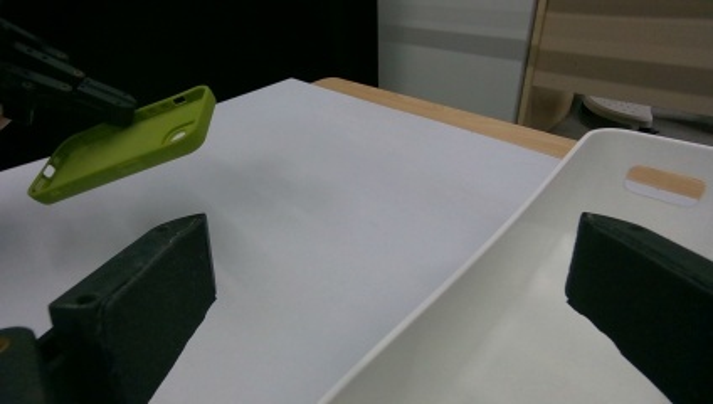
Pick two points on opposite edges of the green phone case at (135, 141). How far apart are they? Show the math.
Actual span ≈ 15.4 cm
Endpoints: (36, 179), (211, 113)
Span in the image = √((211 - 36)² + (179 - 113)²) = 187 px
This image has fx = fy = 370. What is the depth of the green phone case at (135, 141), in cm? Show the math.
Distance from the camera = focal length · actual span / span in the image = 370 · 15.4 / 187 = 30.5 cm
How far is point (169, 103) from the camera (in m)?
0.30
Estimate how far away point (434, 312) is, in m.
0.15
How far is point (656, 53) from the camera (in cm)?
111.8
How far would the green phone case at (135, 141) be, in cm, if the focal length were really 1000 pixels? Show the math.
Distance from the camera = focal length · actual span / span in the image = 1000 · 15.4 / 187 = 82.4 cm
